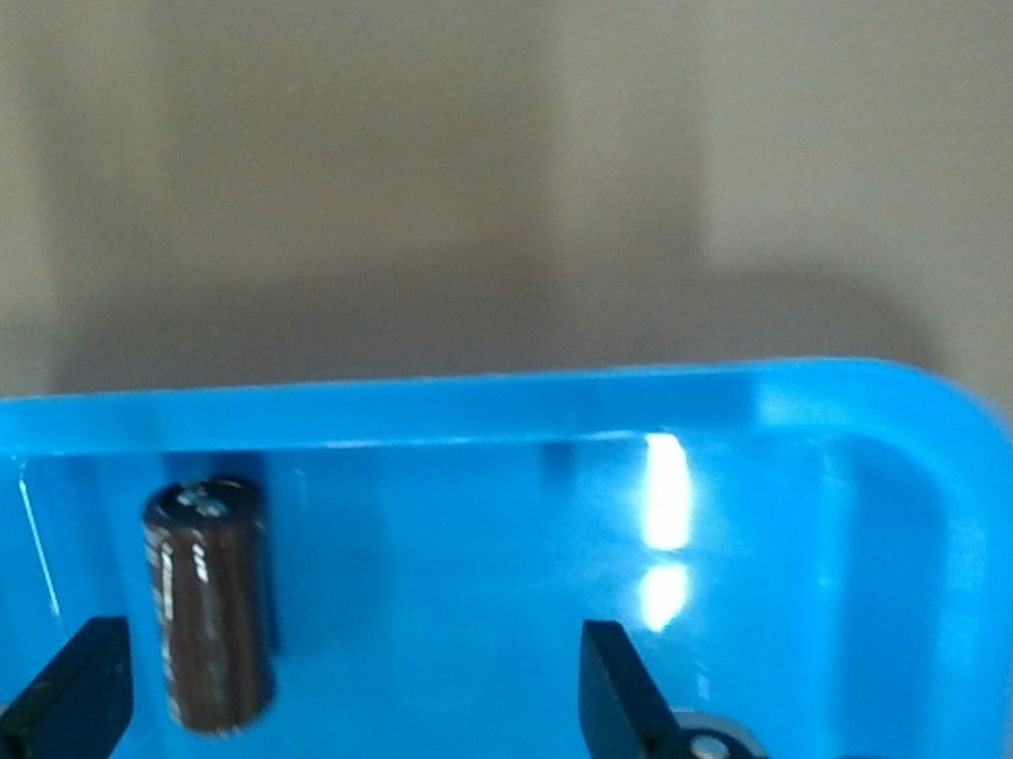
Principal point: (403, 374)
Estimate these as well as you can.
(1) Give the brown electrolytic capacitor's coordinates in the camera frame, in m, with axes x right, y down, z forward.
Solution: (-0.046, 0.055, 0.184)
